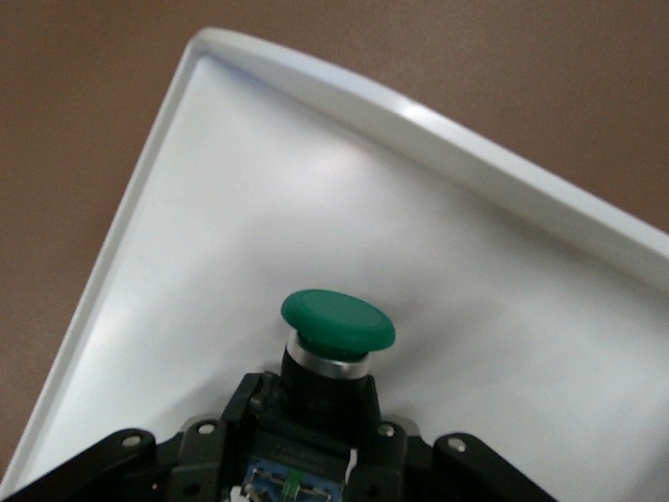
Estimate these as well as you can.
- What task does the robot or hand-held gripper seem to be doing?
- It seems to be holding an object between its jaws over a container.
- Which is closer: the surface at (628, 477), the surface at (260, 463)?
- the surface at (260, 463)
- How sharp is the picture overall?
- The picture is rather soft and slightly blurry.
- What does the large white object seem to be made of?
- It seems to be made of smooth, slightly glossy plastic.
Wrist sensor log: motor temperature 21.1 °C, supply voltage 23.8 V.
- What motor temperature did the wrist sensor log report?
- The motor temperature was 21.1 °C.
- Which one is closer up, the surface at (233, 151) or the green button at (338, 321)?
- the green button at (338, 321)
